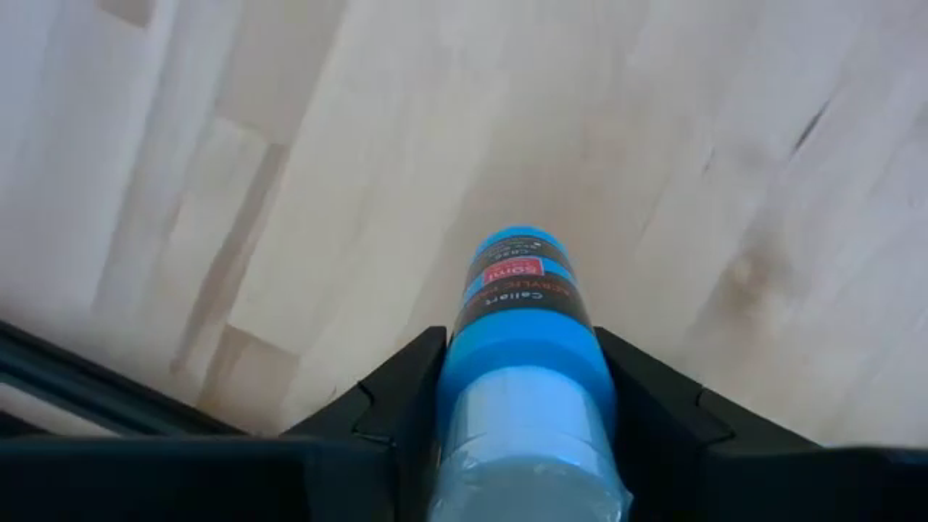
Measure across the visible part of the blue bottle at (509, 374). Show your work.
True size ≈ 2.8 cm
Opposite edges: (442, 374), (608, 374)
Apparent size = 608 - 442 = 166 px
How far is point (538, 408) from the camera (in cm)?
6.7
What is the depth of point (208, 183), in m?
0.26
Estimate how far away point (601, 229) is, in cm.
24.8
